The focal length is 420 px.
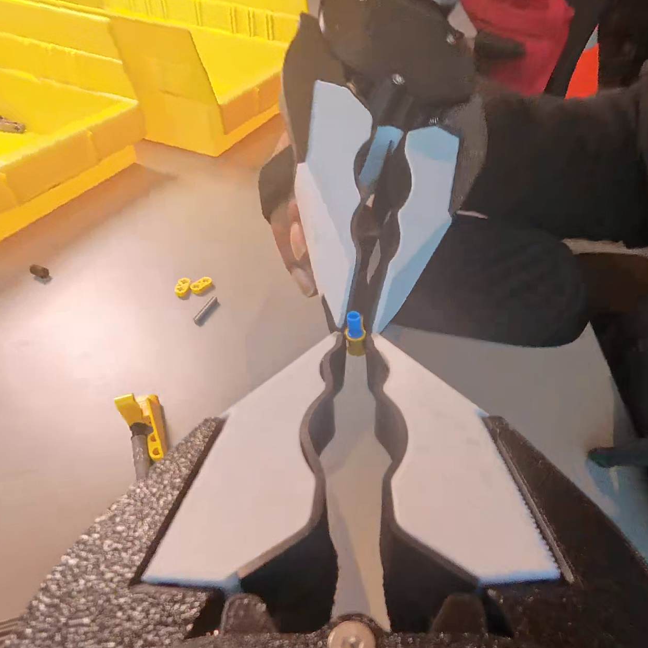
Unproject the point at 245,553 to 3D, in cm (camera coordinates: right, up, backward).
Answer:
(-1.2, -3.7, -6.4)

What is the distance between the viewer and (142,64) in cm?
40.4

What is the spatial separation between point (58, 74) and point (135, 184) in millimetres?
108

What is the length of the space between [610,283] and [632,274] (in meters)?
0.033

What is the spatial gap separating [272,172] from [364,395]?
123 millimetres

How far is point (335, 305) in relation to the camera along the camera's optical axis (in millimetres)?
155

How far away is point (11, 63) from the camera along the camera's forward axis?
429mm

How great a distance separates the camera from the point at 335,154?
0.172 meters

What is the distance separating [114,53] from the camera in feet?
1.253

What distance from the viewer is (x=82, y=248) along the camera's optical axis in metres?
0.335

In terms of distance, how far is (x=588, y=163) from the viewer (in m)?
0.296

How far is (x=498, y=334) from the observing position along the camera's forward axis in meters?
0.263

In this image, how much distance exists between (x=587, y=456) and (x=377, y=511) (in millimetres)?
120

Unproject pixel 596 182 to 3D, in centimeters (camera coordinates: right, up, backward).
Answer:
(19.7, 9.8, -29.8)

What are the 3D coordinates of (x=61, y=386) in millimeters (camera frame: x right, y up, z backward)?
(-141, -38, -242)

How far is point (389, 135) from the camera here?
0.674ft
